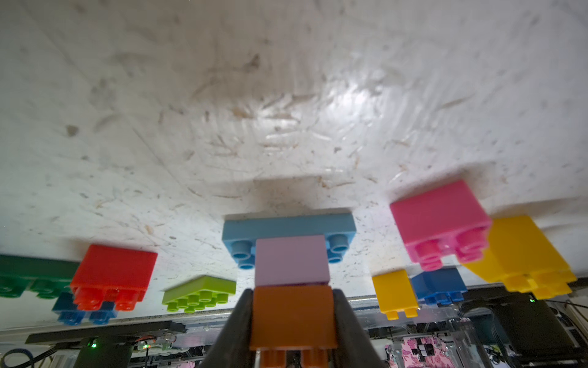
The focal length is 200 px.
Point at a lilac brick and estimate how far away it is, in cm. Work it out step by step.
Position in the image: (292, 261)
Edge pixels: (255, 262), (327, 258)
Apparent span = sqrt((327 - 255)**2 + (262 - 258)**2) = 72 px
Actual span ~ 3.0 cm
Depth = focal length * actual span / apparent span = 200 * 3.0 / 72 = 8.3 cm
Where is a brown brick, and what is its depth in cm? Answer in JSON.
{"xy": [292, 315], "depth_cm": 7.4}
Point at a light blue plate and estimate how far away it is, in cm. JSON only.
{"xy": [288, 224], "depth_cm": 9.6}
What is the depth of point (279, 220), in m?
0.10
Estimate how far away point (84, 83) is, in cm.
4.7
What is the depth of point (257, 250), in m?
0.09
